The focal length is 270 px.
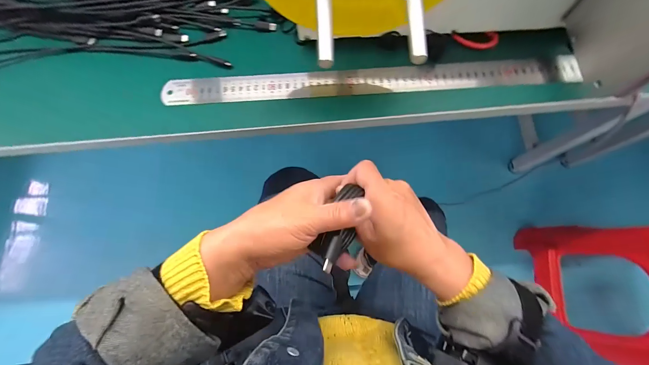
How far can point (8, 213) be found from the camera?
1.324m

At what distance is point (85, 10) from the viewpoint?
36.8 centimetres

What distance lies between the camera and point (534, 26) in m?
0.362

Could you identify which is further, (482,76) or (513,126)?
(513,126)

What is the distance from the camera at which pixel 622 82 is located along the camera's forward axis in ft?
0.894

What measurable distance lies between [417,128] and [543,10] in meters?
1.172

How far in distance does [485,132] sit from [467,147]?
120mm

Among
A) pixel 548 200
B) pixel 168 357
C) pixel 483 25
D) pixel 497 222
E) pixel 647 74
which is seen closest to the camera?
pixel 168 357

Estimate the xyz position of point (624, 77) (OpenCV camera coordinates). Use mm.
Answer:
(294, -103, 269)

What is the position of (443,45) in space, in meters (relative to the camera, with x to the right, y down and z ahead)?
(0.155, -0.178, 0.358)

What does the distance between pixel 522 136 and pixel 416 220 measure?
1.070 metres

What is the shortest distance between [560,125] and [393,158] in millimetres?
823

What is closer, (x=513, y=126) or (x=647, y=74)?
(x=647, y=74)

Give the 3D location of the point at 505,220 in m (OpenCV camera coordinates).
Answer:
(0.791, 0.165, 1.199)

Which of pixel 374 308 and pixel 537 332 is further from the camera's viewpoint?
pixel 374 308

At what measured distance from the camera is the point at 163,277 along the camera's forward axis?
8.08 inches

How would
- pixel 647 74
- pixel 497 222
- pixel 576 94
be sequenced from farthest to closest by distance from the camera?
1. pixel 497 222
2. pixel 576 94
3. pixel 647 74

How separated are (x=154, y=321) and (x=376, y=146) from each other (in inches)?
64.11

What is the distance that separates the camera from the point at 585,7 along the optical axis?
0.305m

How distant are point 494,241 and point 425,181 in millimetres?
461

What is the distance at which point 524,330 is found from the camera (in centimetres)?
21.1

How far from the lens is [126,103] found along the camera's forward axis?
69.8cm

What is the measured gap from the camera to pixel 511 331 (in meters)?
0.210
